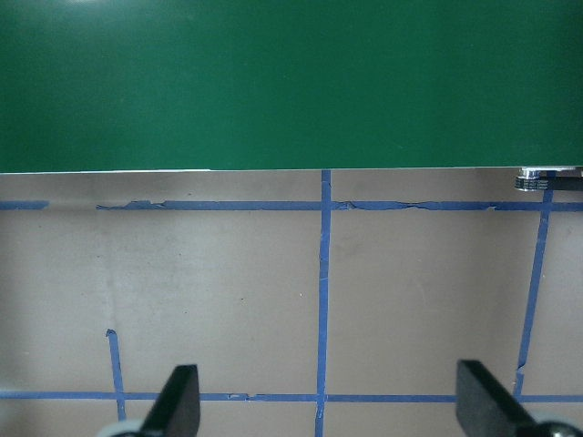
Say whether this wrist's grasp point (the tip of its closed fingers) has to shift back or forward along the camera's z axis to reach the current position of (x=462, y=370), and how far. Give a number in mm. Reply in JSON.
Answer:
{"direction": "back", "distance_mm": 20}

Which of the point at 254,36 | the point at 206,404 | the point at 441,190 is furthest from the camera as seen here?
the point at 206,404

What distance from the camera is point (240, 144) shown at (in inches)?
14.53

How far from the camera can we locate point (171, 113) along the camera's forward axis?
1.194 feet

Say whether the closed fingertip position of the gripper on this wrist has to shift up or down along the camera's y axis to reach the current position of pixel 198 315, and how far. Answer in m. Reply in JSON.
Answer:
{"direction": "down", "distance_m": 0.055}

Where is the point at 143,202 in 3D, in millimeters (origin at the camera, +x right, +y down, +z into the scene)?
(-162, -17, 458)

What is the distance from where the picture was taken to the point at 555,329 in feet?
1.605

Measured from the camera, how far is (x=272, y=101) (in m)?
0.361

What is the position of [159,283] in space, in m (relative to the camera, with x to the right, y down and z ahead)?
(-0.151, 0.074, 0.481)

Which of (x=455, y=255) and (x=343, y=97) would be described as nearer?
(x=343, y=97)

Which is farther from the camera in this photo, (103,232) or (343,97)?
(103,232)

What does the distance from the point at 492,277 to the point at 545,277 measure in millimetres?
60

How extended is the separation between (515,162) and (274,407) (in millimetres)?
384

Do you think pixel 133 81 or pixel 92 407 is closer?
pixel 133 81

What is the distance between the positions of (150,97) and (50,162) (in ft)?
0.355

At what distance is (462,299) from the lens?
1.581ft

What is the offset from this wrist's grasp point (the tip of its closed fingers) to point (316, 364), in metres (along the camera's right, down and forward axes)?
(0.016, 0.116, 0.344)

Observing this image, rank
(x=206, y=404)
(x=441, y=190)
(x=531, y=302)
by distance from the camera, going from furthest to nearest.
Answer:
1. (x=206, y=404)
2. (x=531, y=302)
3. (x=441, y=190)

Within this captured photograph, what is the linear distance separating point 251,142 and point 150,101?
0.303 feet

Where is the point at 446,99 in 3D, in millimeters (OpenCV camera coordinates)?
(130, -101, 360)

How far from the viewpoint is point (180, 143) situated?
36.9 cm

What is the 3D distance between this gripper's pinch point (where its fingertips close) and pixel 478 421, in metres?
0.055

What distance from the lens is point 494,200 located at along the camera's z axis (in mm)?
455

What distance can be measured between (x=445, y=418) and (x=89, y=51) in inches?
21.69

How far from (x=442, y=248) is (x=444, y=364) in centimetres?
14.4

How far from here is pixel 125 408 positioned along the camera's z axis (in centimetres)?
52.1

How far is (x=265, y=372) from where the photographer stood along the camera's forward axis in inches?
19.96
